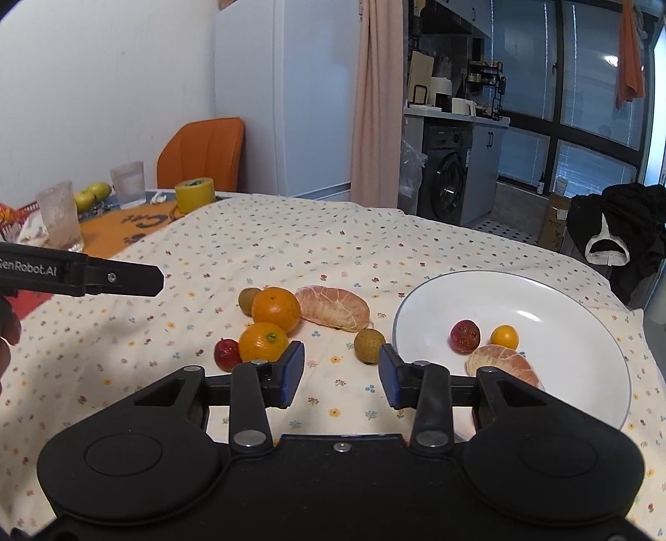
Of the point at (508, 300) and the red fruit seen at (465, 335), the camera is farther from the point at (508, 300).
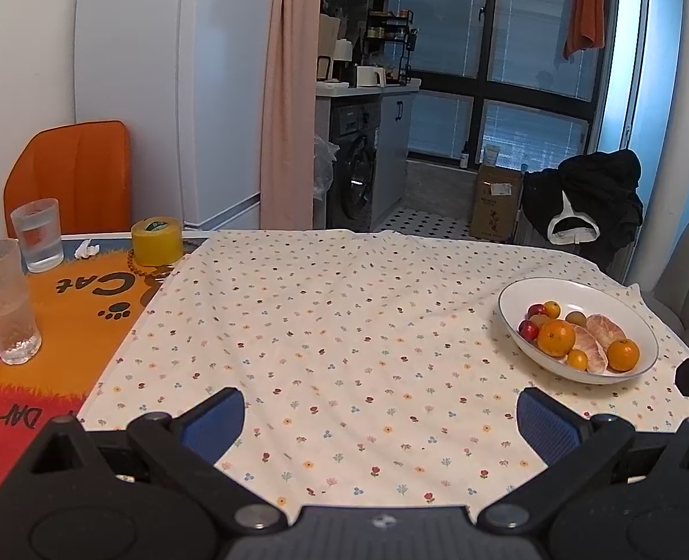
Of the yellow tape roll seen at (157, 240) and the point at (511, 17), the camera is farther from the point at (511, 17).
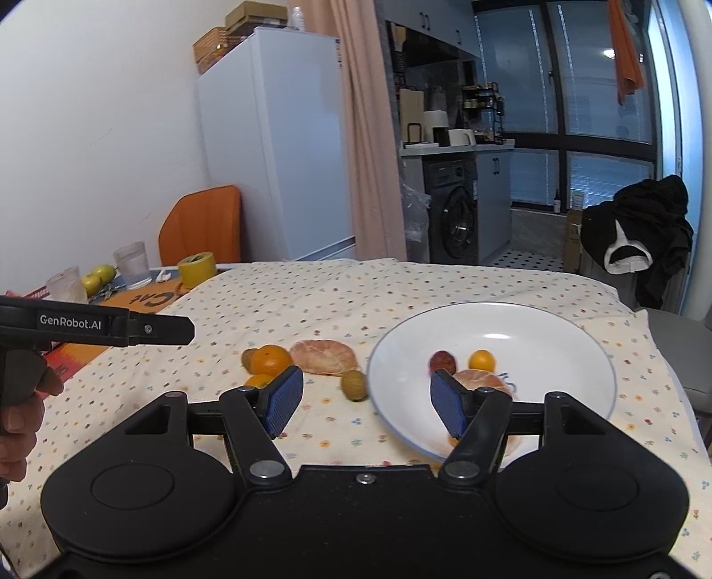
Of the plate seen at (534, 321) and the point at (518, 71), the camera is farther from the point at (518, 71).
